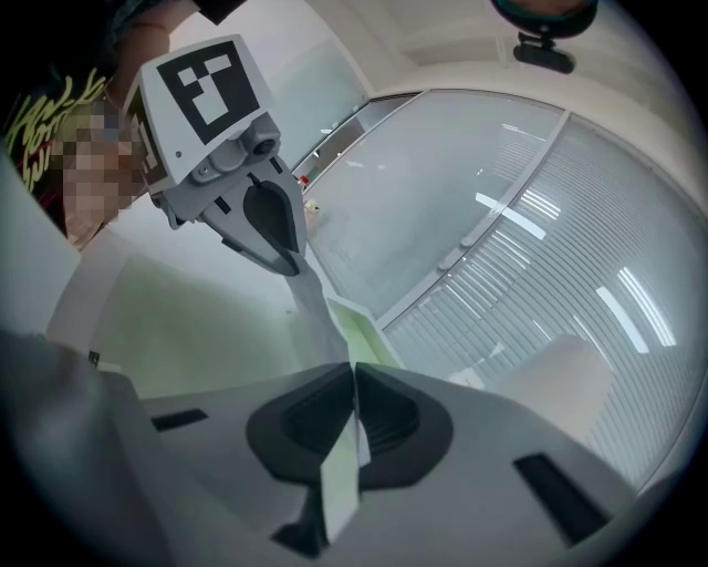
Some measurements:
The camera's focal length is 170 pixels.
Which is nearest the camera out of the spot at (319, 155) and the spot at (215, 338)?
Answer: spot at (215, 338)
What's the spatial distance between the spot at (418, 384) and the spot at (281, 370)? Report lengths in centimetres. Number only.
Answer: 18.3
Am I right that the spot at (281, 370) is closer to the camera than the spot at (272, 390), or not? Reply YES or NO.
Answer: NO
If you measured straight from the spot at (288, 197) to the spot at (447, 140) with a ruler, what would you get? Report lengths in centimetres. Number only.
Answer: 85.2
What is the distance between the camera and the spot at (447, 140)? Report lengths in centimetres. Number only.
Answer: 56.0
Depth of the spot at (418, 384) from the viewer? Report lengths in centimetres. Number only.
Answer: 6.9
